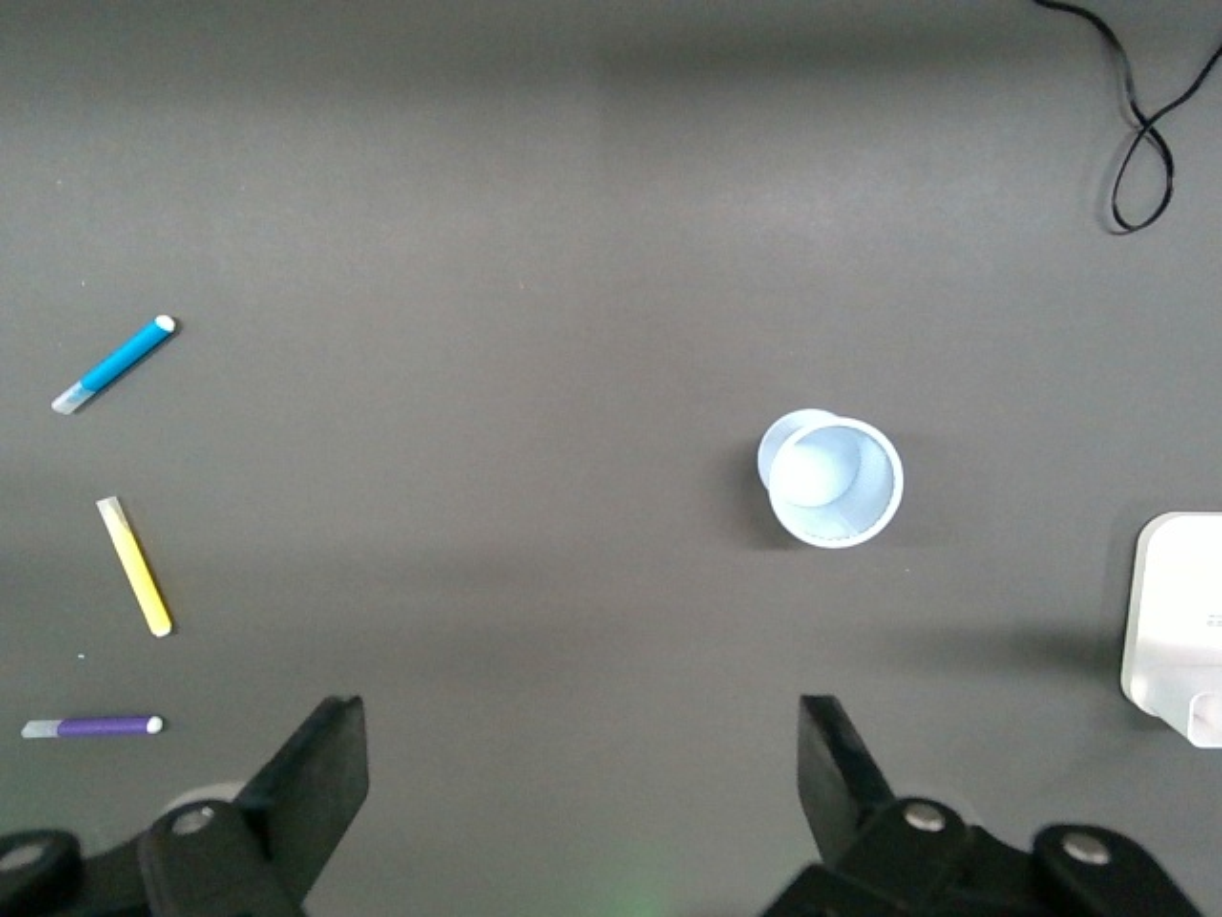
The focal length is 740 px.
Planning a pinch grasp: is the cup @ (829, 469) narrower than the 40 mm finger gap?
No.
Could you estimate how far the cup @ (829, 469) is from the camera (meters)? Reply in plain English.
The estimated depth of the cup @ (829, 469) from the camera is 0.591 m.
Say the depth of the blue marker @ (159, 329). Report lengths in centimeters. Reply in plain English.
In this image, the depth of the blue marker @ (159, 329) is roughly 61.4 cm.
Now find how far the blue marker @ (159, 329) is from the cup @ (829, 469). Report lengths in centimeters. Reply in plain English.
The vector from the cup @ (829, 469) to the blue marker @ (159, 329) has a length of 56.6 cm.
